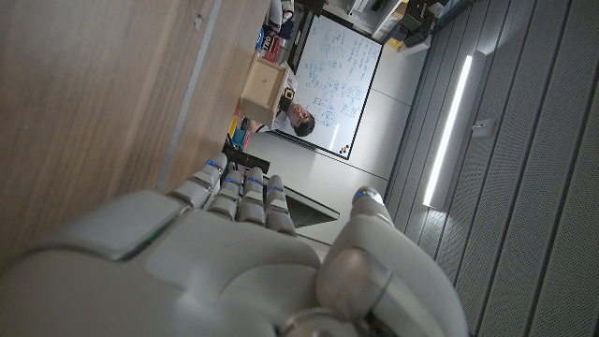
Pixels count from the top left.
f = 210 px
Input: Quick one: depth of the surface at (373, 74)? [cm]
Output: Close to 217.4cm.
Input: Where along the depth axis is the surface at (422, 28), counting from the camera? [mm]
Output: I'd estimate 2103mm.
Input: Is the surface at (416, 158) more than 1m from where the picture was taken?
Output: Yes.
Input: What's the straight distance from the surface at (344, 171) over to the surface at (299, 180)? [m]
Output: I get 0.532m.
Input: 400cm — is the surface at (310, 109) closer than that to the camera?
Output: Yes.
